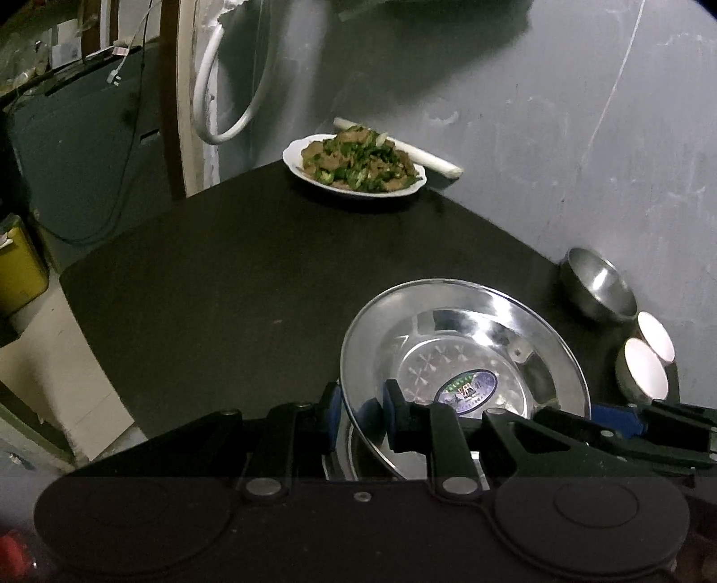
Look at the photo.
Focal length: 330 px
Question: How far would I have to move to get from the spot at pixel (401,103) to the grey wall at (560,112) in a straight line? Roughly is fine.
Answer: ~0.23 m

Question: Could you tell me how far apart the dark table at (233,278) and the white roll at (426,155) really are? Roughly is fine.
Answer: ~0.33 m

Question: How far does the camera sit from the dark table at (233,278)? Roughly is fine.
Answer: ~0.30 m

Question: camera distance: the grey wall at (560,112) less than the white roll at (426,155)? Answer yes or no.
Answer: Yes

